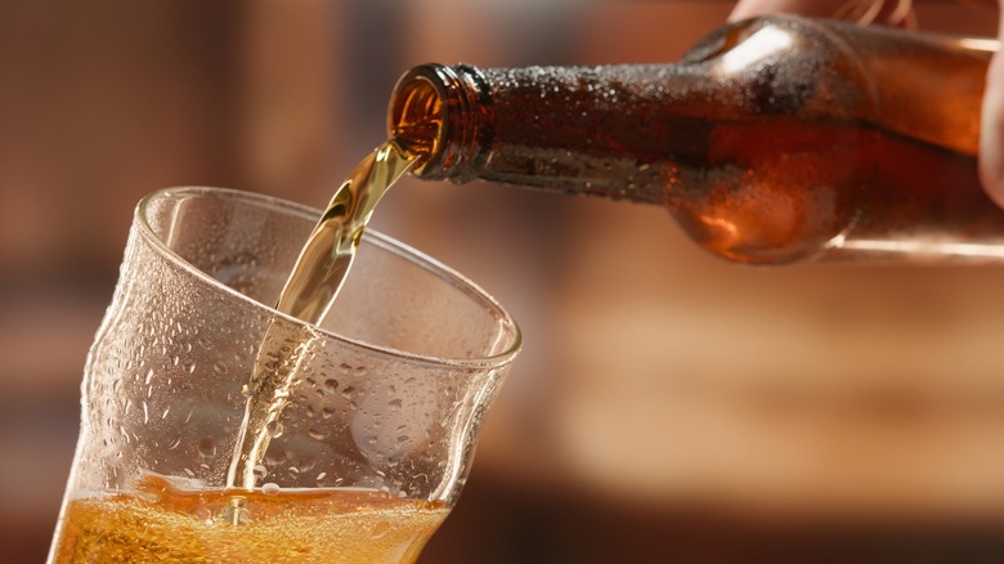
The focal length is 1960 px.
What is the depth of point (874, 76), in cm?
49.7
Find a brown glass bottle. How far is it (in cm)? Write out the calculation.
Location: (739, 141)
Edge pixels: (389, 120), (976, 151)
Size in pixels = sqrt((976 - 389)^2 + (151 - 120)^2) = 588 px
Real size ≈ 14.7 cm
Distance from the camera = focal length * real size / size in pixels = 1960 * 14.7 / 588 = 49.0 cm
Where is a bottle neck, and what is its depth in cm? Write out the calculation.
Location: (554, 126)
Edge pixels: (389, 121), (724, 116)
Size in pixels = sqrt((724 - 389)^2 + (121 - 116)^2) = 335 px
Real size ≈ 7.6 cm
Distance from the camera = focal length * real size / size in pixels = 1960 * 7.6 / 335 = 44.5 cm
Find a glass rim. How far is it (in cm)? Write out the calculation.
Location: (373, 240)
Edge pixels: (138, 205), (520, 344)
Size in pixels = sqrt((520 - 138)^2 + (344 - 205)^2) = 407 px
Real size ≈ 8.8 cm
Distance from the camera = focal length * real size / size in pixels = 1960 * 8.8 / 407 = 42.4 cm
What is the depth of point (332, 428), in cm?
37.4
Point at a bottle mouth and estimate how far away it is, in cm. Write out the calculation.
Location: (440, 119)
Edge pixels: (434, 63), (447, 178)
Size in pixels = sqrt((447 - 434)^2 + (178 - 63)^2) = 116 px
Real size ≈ 2.5 cm
Distance from the camera = focal length * real size / size in pixels = 1960 * 2.5 / 116 = 42.2 cm
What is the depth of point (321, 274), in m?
0.406
